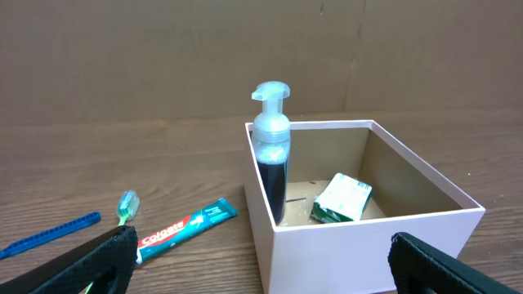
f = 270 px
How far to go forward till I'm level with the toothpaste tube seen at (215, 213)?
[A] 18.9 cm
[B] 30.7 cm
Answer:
A
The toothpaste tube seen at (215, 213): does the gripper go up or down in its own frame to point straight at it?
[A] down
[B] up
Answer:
A
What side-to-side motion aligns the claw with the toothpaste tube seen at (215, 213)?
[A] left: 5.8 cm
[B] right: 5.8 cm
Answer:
A
